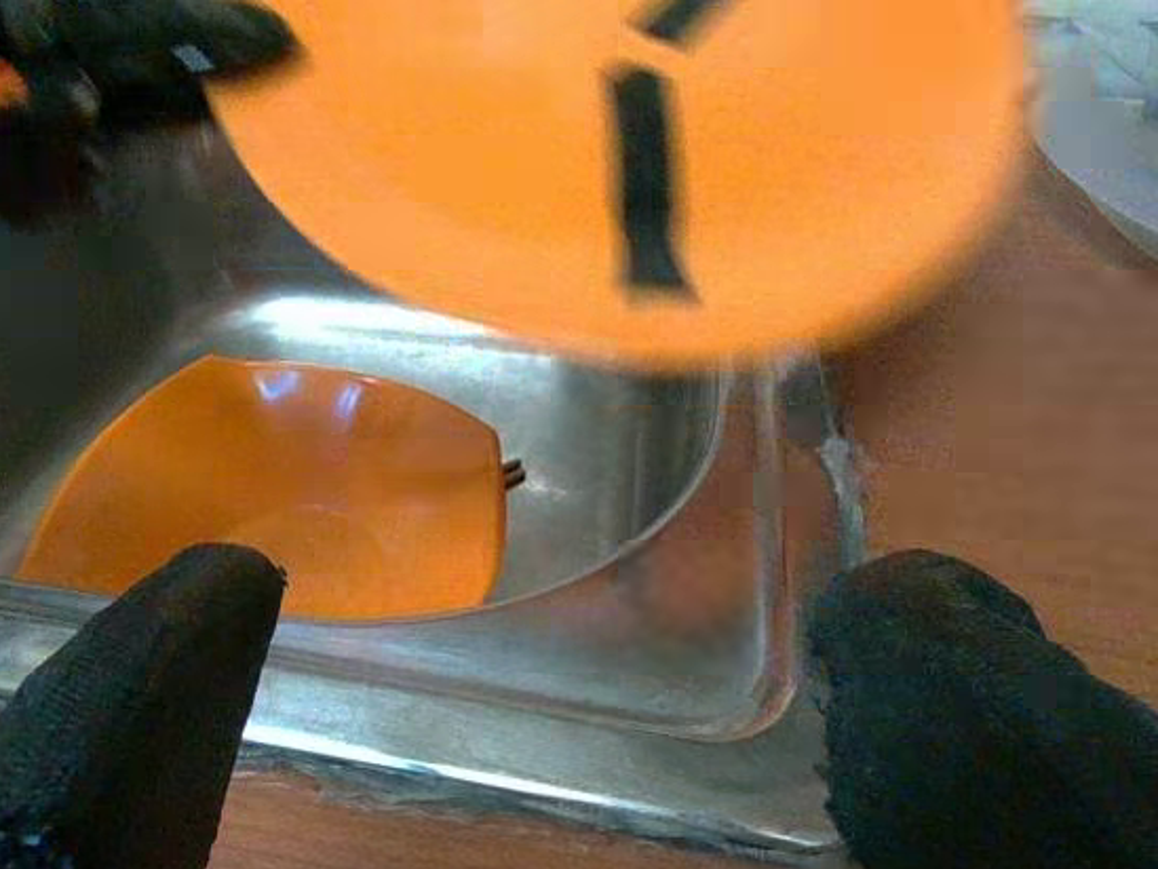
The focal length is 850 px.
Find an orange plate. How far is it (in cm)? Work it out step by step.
Location: (359, 479)
Edge pixels: (74, 464), (502, 513)
Apparent size = sqrt((502 - 74)**2 + (513 - 464)**2) = 431 px
Actual size ~ 18.9 cm
Depth = focal length * actual size / apparent size = 850 * 18.9 / 431 = 37.3 cm
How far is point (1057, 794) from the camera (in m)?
0.063
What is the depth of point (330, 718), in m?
0.162
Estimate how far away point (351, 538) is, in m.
0.387
